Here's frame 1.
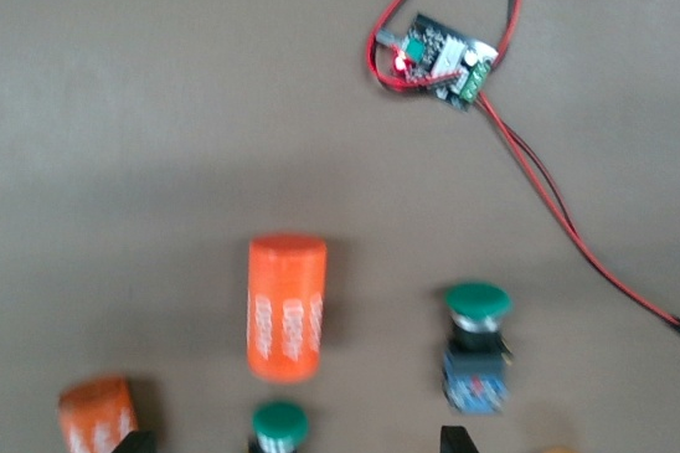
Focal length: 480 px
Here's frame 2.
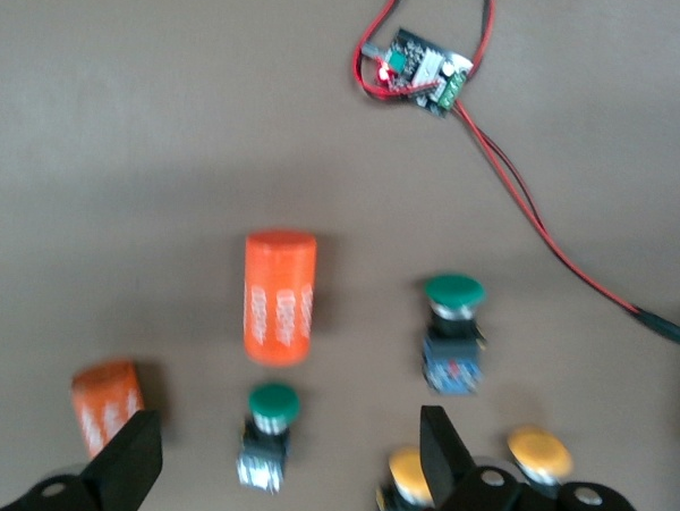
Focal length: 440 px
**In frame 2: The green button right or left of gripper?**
Right.

